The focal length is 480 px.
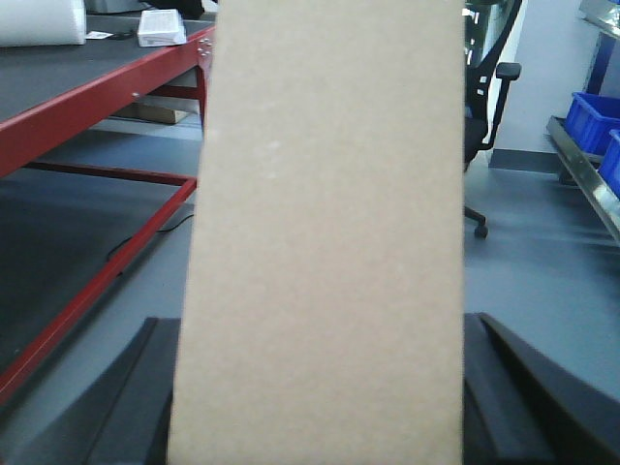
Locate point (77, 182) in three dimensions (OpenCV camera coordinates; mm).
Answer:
(-1134, -166, 2377)

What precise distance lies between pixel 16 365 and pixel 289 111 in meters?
1.440

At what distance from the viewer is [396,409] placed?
7.8 centimetres

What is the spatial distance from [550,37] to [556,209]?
0.772 m

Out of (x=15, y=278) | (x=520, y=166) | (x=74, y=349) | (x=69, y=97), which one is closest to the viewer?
(x=69, y=97)

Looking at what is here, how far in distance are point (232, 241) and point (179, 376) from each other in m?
0.023

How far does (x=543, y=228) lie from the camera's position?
205.4cm

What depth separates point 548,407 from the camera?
73 mm

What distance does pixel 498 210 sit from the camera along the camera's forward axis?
2.180m

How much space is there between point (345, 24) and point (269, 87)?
0.059ft

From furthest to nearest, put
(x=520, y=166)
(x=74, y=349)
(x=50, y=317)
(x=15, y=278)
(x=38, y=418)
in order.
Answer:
(x=520, y=166), (x=15, y=278), (x=50, y=317), (x=74, y=349), (x=38, y=418)

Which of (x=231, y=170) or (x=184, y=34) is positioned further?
(x=184, y=34)

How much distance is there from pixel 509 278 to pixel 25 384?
159.5 centimetres

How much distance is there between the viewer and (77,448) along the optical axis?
6.8cm

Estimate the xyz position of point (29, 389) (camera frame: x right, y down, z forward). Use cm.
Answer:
(-77.3, 48.0, 134.2)

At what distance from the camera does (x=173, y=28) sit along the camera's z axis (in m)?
1.676

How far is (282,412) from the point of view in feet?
0.256

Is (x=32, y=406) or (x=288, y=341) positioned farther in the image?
(x=32, y=406)

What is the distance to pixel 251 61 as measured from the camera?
86 mm

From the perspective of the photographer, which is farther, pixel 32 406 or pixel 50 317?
pixel 50 317

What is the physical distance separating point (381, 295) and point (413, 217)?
14 millimetres

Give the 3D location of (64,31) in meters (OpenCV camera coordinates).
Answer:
(-0.771, -0.583, 1.530)

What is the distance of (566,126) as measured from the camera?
2135 mm
